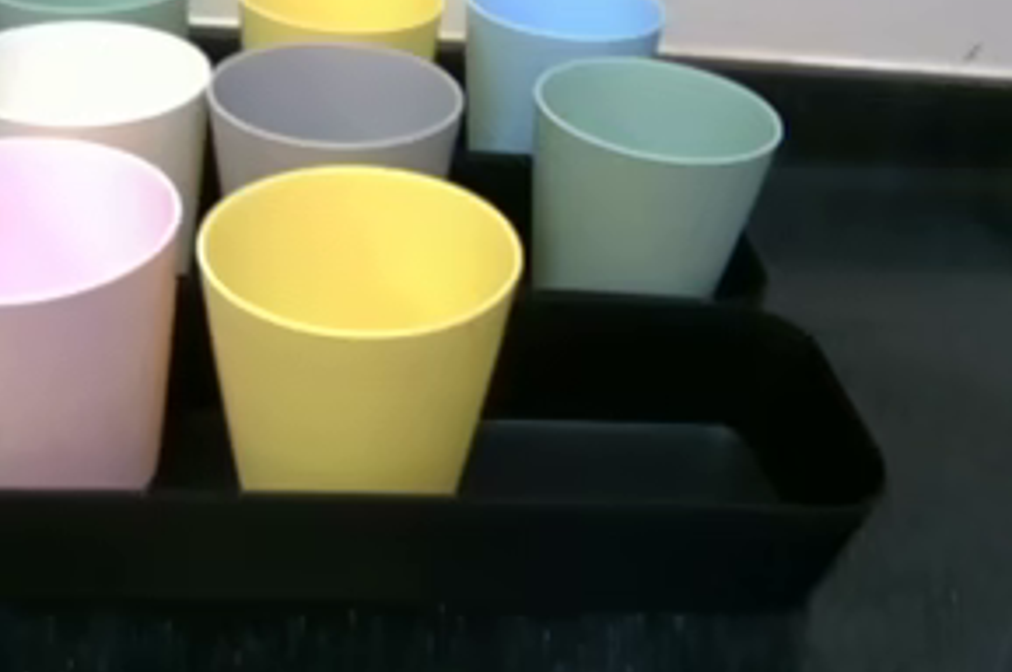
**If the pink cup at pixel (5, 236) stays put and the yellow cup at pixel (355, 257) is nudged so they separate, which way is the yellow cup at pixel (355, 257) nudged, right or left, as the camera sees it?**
Right

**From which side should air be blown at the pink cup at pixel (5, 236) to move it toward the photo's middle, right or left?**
Left

